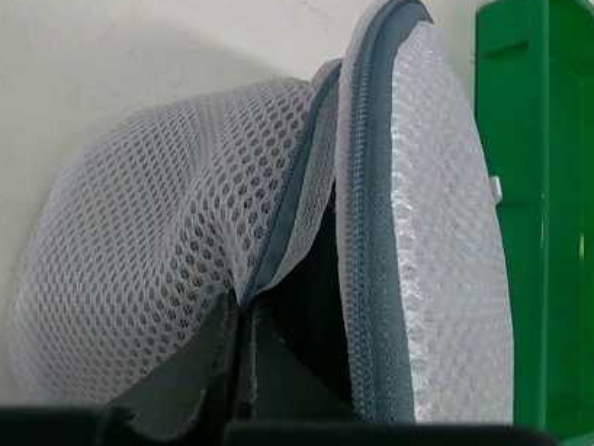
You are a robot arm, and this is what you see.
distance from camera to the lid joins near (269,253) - 5 inches
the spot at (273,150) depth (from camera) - 6 inches
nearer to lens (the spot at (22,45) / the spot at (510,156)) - the spot at (22,45)
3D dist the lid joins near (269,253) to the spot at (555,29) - 19 inches
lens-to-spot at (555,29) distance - 21 inches
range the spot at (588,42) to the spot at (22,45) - 20 inches
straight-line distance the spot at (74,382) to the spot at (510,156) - 14 inches
